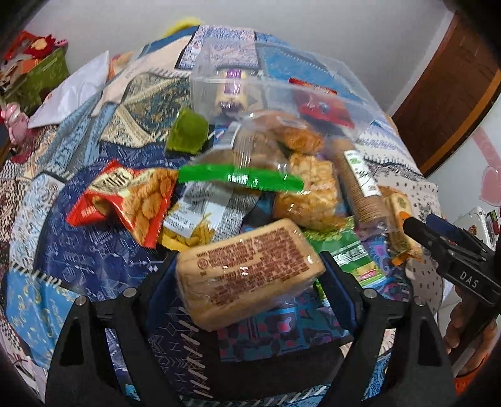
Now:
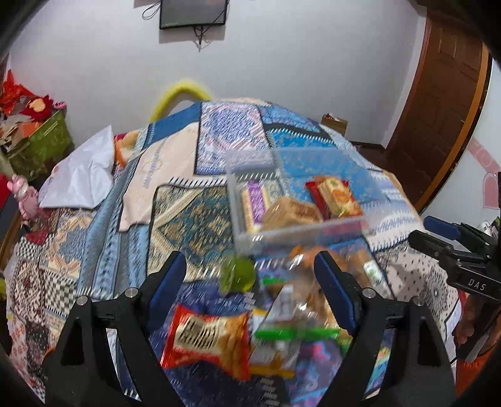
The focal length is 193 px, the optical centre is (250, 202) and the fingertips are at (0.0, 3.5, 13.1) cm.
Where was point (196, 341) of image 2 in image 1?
[111, 186]
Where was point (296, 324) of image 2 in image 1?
[235, 156]
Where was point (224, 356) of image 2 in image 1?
[131, 200]
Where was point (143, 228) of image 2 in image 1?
[111, 106]
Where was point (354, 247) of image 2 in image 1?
[335, 136]
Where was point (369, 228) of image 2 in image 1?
[354, 130]
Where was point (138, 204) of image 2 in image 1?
[114, 89]
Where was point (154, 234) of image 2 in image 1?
[119, 108]
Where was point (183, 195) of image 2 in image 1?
[159, 82]
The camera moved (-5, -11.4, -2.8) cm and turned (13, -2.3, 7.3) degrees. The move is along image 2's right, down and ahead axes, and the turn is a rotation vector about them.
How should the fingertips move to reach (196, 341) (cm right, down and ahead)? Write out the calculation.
In image 1: (111, 186)
Lens distortion: too large to triangulate
Depth by eye ~ 15.6 cm
Right of the camera ~ -5.6 cm
Down from the camera ~ 14.4 cm
From the fingertips = (right, down, depth) - fingertips = (-5.6, 14.4, 15.6) - (0.0, 3.5, 13.1) = (-5.6, 10.9, 2.5) cm
Between the fingers? no
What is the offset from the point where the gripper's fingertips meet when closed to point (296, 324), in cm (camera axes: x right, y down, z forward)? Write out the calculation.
In image 1: (235, 156)
Lens distortion: too large to triangulate
Depth by eye ~ 15.0 cm
Right of the camera ~ 4.2 cm
Down from the camera ~ 11.4 cm
From the fingertips = (right, down, depth) - fingertips = (4.2, 11.4, 15.0) - (0.0, 3.5, 13.1) = (4.2, 7.9, 1.9) cm
Between the fingers? no
